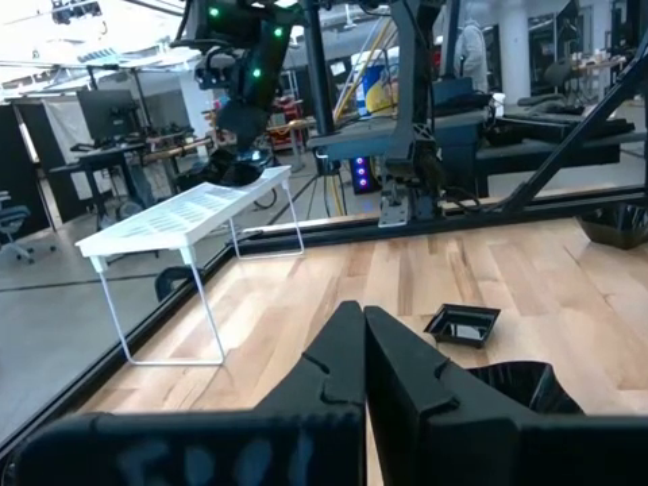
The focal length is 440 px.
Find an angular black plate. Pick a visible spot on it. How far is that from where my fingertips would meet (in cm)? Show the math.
Where the fingertips would meet: at (368, 323), depth ≈ 11.0 cm
Angular black plate: at (461, 324), depth ≈ 42.6 cm
Ahead = object depth - fingertip depth = 42.6 - 11.0 = 31.6 cm
Right of the fingertips ≈ 11.9 cm
Down from the fingertips ≈ 5.7 cm
Distance = √(ahead² + right² + down²) = √(31.6² + 11.9² + 5.7²) = 34.2 cm
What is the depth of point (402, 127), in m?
0.70
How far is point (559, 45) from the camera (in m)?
3.40
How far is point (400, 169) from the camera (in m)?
0.73
